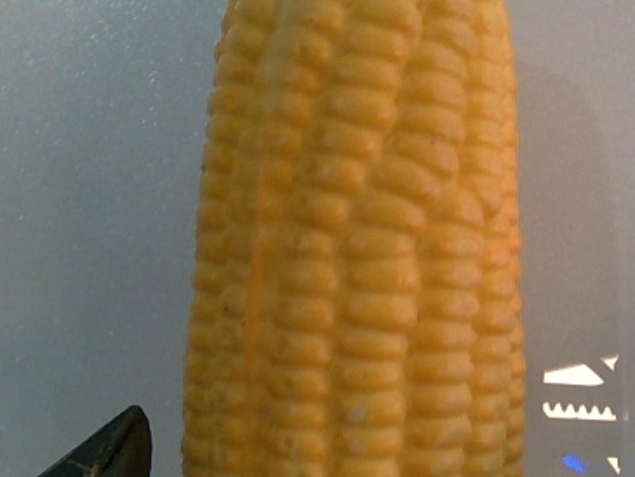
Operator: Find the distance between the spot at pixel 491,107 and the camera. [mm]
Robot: 84
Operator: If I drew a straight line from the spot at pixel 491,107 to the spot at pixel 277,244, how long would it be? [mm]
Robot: 31
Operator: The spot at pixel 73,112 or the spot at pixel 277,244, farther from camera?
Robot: spot at pixel 73,112
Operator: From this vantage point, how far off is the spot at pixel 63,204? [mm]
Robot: 142
